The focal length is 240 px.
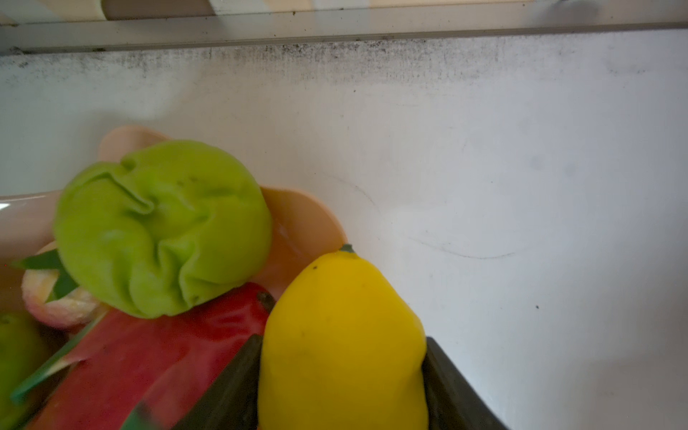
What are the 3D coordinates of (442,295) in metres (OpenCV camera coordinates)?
(0.070, 0.053, 0.169)

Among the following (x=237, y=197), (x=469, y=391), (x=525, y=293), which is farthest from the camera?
(x=525, y=293)

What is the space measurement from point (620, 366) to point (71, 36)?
487 mm

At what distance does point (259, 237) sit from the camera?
0.099m

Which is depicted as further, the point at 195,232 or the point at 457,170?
the point at 457,170

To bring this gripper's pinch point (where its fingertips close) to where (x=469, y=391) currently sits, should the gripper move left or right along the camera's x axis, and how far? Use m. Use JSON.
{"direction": "right", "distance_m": 0.036}

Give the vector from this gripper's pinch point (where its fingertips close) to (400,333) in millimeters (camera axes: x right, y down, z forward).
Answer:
(18, -17, -21)

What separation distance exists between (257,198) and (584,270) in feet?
0.706

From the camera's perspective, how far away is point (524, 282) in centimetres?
16.6

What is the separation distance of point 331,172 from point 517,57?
152 millimetres

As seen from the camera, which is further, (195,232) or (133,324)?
(133,324)

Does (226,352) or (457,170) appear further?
(457,170)

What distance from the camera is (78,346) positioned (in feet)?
0.324

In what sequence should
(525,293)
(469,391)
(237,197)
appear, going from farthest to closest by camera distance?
(525,293)
(237,197)
(469,391)

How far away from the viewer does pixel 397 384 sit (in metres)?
0.069

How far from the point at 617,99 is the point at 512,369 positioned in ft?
0.618

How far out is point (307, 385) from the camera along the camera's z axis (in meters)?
0.068

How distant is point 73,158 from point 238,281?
19.9 centimetres

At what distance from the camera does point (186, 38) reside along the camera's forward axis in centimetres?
20.0

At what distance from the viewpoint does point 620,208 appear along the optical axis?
6.43 inches

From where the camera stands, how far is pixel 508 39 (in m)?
0.170

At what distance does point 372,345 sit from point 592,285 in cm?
18.7

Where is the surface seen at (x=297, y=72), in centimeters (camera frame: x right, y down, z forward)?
(-3.4, -9.8, 17.7)

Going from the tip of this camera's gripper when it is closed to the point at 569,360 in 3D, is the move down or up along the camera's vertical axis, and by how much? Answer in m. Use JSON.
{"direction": "down", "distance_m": 0.042}

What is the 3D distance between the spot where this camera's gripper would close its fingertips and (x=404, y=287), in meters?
0.088

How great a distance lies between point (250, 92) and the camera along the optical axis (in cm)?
17.8

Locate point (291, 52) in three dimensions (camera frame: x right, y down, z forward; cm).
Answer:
(-3.8, -11.2, 17.7)
